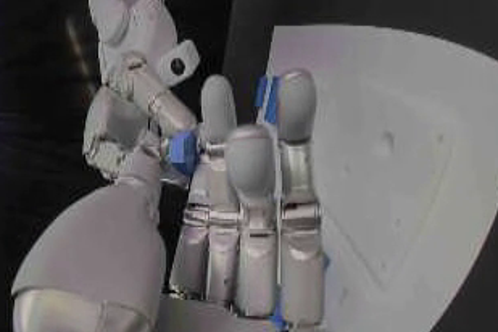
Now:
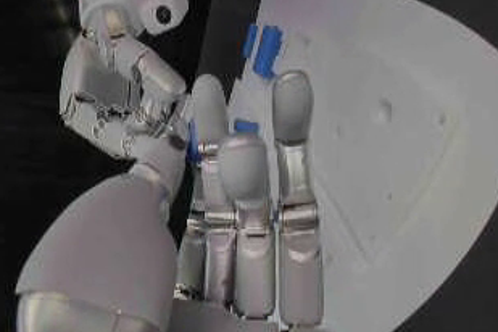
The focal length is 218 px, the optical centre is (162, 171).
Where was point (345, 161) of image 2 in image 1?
[354, 196]
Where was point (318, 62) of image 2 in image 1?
[324, 105]
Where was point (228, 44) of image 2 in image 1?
[242, 96]
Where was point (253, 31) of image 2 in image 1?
[264, 83]
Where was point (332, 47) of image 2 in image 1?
[336, 89]
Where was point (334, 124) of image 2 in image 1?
[342, 162]
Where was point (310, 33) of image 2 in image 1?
[316, 78]
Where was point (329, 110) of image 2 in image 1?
[337, 149]
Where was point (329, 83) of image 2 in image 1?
[335, 123]
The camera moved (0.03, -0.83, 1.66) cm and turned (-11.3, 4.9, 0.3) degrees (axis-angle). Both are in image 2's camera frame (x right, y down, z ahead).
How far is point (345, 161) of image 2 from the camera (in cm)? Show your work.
Match in image 1: (354, 196)
Lens distortion: too large to triangulate
Depth by eye ~ 15.6 cm
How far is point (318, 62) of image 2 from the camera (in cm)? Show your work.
Match in image 1: (324, 105)
Lens distortion: too large to triangulate
Depth by eye ~ 19.2 cm
